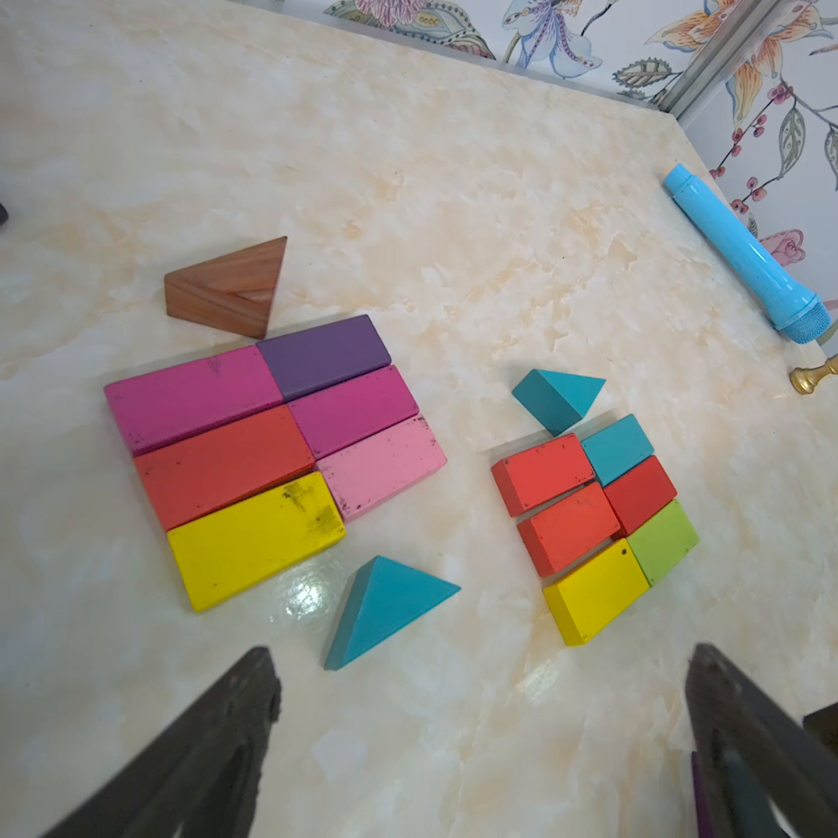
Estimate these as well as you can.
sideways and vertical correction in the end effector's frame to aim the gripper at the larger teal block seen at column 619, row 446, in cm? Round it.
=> 9 centimeters right, then 7 centimeters down.
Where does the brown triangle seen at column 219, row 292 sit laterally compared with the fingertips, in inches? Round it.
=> 5 inches left.
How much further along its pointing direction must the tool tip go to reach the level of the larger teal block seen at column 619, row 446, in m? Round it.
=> 0.21 meters.
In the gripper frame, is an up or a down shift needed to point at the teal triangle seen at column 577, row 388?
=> Down.
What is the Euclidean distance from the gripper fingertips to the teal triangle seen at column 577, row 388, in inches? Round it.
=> 8 inches.
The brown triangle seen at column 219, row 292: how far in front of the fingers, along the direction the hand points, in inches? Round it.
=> 6 inches.
